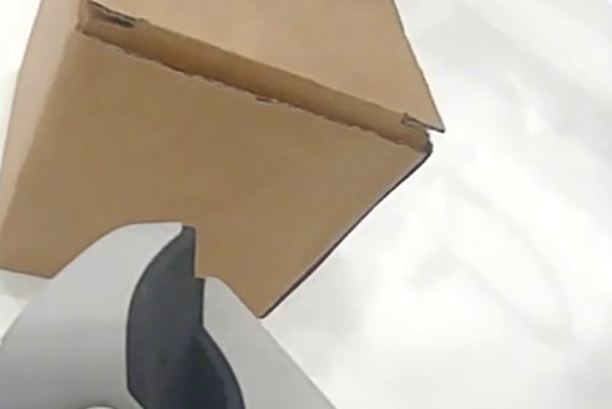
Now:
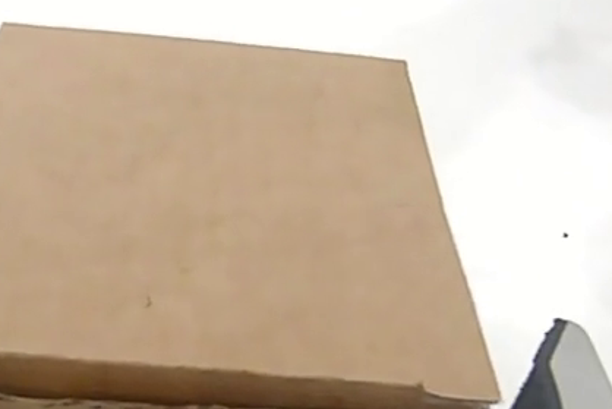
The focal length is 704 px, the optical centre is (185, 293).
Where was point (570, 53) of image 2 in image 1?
[423, 8]
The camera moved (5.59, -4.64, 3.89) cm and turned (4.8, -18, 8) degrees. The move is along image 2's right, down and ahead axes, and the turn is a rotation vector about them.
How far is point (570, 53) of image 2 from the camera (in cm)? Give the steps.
Match in image 1: (423, 8)
Lens distortion: too large to triangulate
Depth by eye ≈ 29.2 cm
